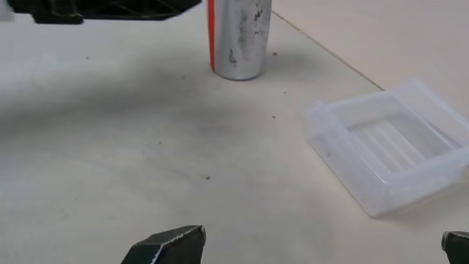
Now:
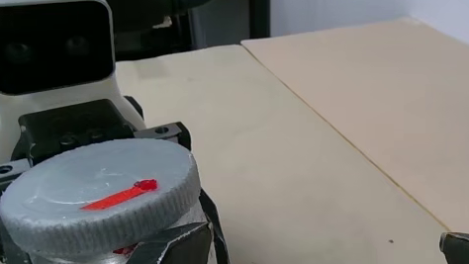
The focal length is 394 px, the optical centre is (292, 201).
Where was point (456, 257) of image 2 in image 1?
on the gripper
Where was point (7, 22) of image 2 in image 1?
moved
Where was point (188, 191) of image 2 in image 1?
moved
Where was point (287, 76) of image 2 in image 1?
out of view
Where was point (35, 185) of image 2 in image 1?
out of view
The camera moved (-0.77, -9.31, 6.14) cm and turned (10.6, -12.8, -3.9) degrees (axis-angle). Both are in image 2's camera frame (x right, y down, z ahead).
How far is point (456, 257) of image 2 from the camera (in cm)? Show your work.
Same point in image 1: it moves with the camera, so can't triangulate
Depth: about 9.7 cm
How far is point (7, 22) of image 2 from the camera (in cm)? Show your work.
Same point in image 1: it moved, so can't triangulate
Depth: about 11.6 cm
